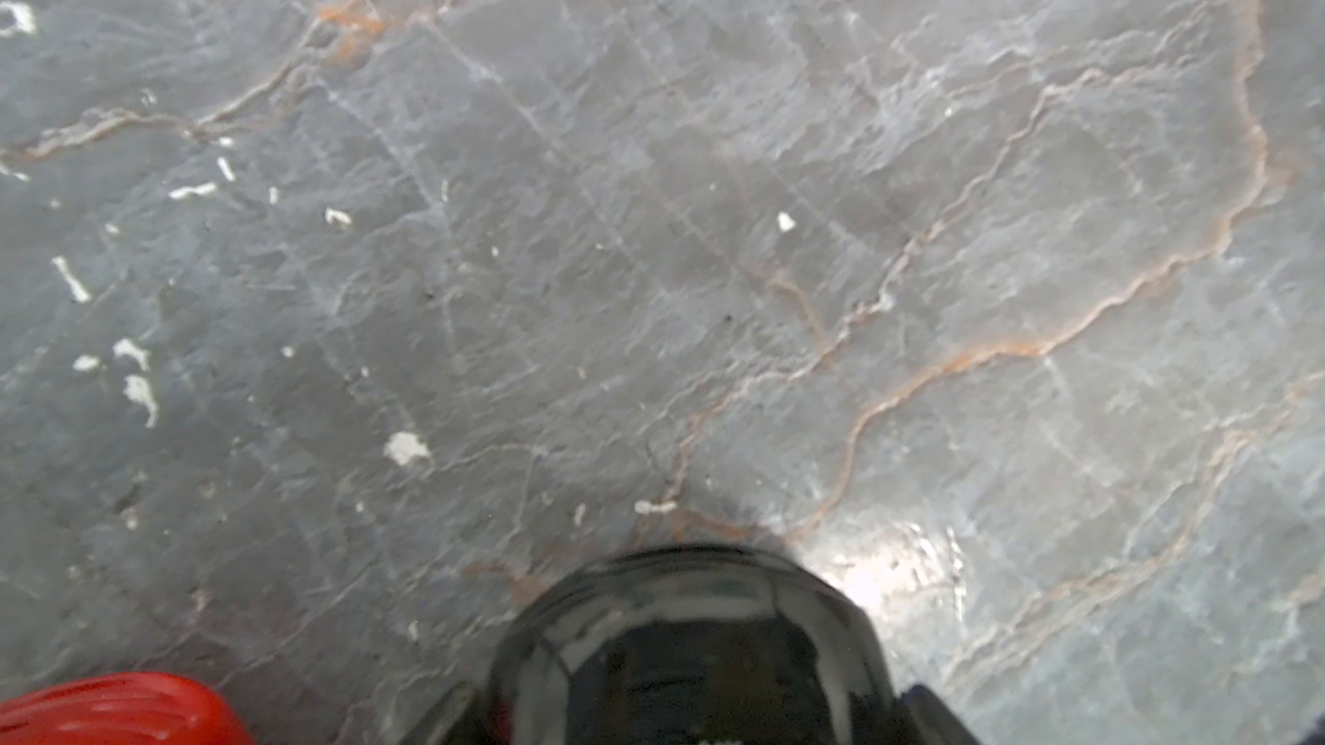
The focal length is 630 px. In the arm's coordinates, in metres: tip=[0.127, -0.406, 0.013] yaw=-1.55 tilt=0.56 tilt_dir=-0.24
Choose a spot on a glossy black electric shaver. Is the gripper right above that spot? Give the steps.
Glossy black electric shaver: at (690, 715)
Going straight down, the gripper lands at: (692, 704)
Offset right in the picture ~ -0.004 m
Offset up in the picture ~ 0.009 m
Picture right, in the arm's axes = (cos(yaw), sin(yaw)) = (cos(-1.55), sin(-1.55)) = (0.021, -1.000)
Picture up, in the arm's axes = (-sin(yaw), cos(yaw)) = (1.000, 0.021)
Move = offset right * picture right + offset up * picture up = -0.004 * (0.021, -1.000) + 0.009 * (1.000, 0.021) = (0.009, 0.004) m
New position = tip + move = (0.127, -0.406) + (0.009, 0.004) = (0.136, -0.402) m
Distance to move = sqrt(0.009**2 + 0.004**2) = 0.010 m
Lined up (within 0.02 m)? 0.010 < 0.02, so yes
